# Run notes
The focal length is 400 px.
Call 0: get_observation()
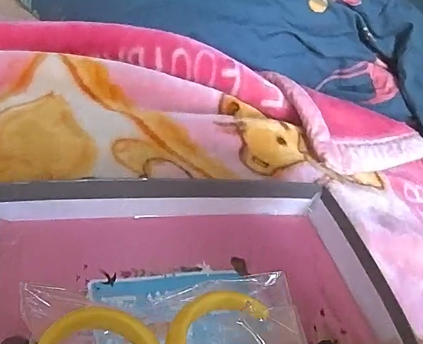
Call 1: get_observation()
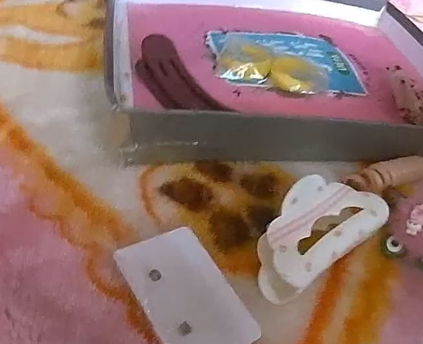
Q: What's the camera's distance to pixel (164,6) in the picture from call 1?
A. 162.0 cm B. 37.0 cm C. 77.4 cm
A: B
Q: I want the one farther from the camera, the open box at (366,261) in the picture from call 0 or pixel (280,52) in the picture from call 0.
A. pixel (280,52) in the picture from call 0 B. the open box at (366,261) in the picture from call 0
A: A
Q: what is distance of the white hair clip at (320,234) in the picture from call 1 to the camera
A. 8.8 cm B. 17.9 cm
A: B
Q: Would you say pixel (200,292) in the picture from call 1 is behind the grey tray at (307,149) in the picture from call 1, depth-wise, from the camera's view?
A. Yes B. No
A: B
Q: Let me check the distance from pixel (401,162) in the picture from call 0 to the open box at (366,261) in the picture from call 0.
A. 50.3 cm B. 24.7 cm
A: B
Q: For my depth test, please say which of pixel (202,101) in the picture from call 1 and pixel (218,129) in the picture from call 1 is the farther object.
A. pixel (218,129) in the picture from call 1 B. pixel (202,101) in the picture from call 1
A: B
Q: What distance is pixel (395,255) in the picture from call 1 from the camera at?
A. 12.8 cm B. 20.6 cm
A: B
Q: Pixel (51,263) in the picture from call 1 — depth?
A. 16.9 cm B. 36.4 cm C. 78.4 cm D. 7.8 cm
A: A
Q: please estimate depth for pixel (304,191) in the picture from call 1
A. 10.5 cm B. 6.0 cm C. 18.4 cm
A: C
